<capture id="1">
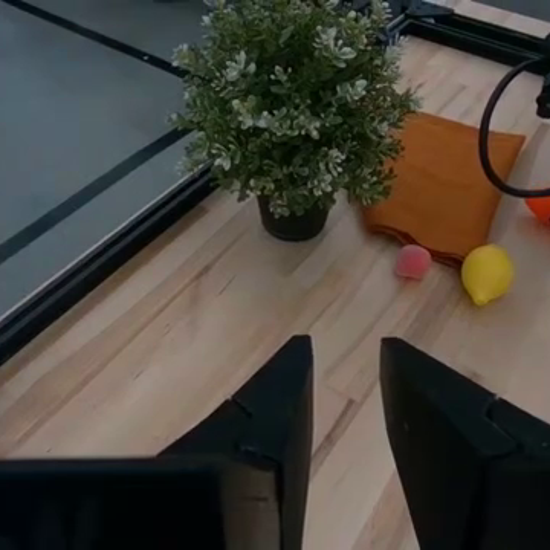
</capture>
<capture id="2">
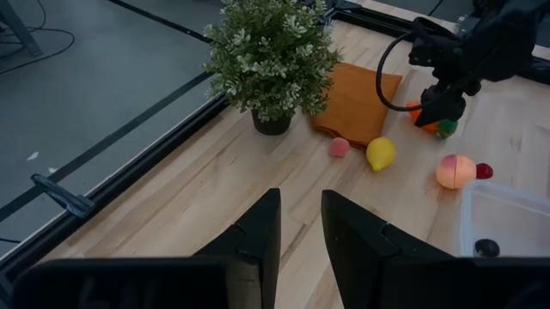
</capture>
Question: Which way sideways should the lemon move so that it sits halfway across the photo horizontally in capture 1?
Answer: Left.

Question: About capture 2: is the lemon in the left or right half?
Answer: Right.

